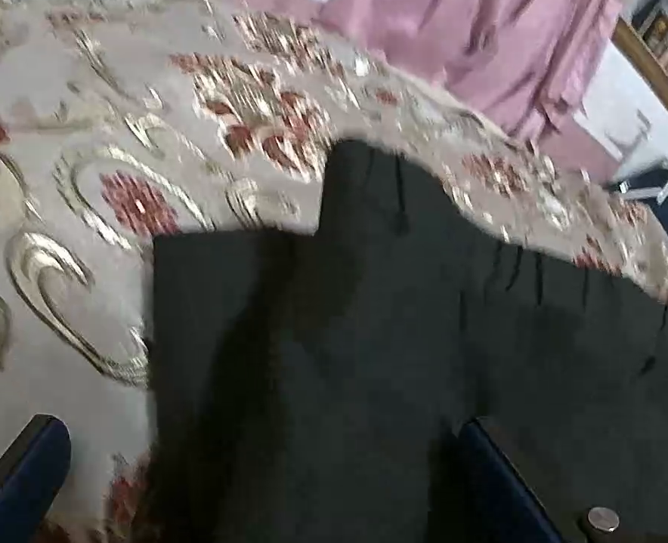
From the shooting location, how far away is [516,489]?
0.276ft

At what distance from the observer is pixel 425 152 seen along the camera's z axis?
2.424 feet

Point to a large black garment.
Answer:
(407,367)

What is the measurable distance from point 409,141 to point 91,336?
0.661m

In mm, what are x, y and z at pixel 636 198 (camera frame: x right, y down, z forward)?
(949, -228, 1214)

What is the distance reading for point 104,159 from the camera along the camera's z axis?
0.654 ft

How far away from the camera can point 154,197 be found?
0.679ft

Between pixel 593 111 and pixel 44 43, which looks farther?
pixel 593 111

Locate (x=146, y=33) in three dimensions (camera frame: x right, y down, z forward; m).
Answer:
(-0.154, -0.210, 0.343)

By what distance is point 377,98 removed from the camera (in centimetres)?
72.2

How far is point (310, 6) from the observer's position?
0.952 m

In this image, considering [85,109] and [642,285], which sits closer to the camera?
[85,109]

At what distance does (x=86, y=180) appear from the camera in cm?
18.2

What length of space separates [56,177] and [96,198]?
2.1cm

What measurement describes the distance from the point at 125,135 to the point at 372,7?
0.915 m

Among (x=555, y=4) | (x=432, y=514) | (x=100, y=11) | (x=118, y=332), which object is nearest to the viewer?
(x=432, y=514)

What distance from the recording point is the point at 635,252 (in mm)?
1069

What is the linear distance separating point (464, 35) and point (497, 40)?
0.082m
